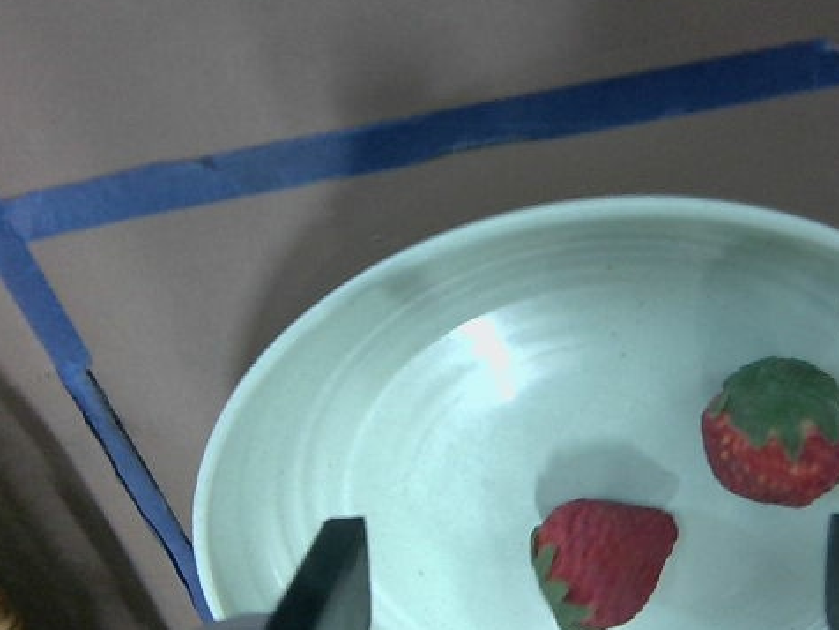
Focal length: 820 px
Prompt: What width must the gripper clear to close on the strawberry at (600, 551)? A rough figure will do. Say it as you would aloud.
Response: Thirty-two millimetres.

